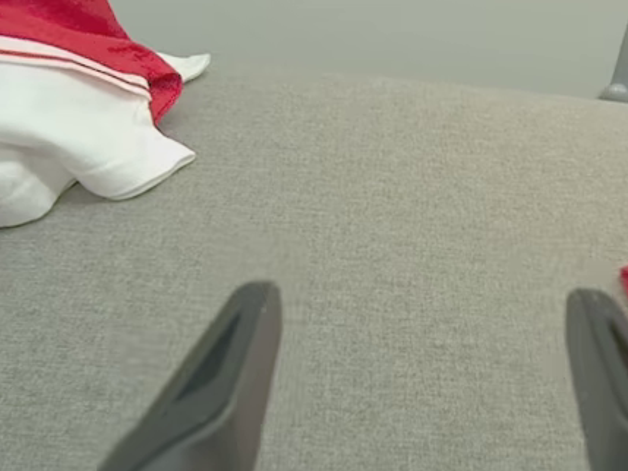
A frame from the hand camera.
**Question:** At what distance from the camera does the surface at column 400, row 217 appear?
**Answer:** 362 mm.

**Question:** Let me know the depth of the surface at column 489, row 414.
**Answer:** The depth is 265 mm.

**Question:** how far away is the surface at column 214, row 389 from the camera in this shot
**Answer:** I'd estimate 83 mm.

